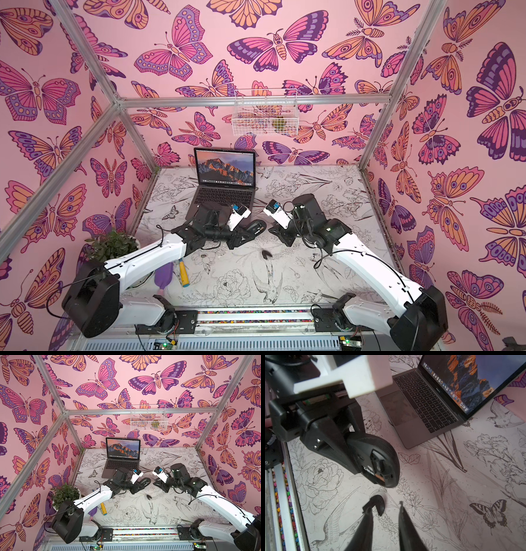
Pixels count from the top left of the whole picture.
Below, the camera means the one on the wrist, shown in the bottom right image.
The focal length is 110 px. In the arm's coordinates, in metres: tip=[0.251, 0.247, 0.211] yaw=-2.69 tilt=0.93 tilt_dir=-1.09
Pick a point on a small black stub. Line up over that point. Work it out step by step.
Small black stub: pixel (380, 505)
Spot straight below the gripper: (388, 511)
Offset right in the picture ≈ -0.021 m
Offset up in the picture ≈ 0.011 m
Picture right, in the arm's axes = (cos(yaw), sin(yaw)) = (cos(-2.69), sin(-2.69)) = (-0.900, -0.436)
Picture up, in the arm's axes = (-sin(yaw), cos(yaw)) = (0.436, -0.900)
Move = offset right · picture right + offset up · picture up = -0.021 · (-0.900, -0.436) + 0.011 · (0.436, -0.900) = (0.024, -0.001) m
Target = tip + move = (0.251, 0.247) + (0.024, -0.001) = (0.275, 0.246) m
Distance to move = √(0.024² + (-0.001)²) = 0.024 m
Lined up already (within 0.02 m)? 0.024 ≥ 0.02, so no
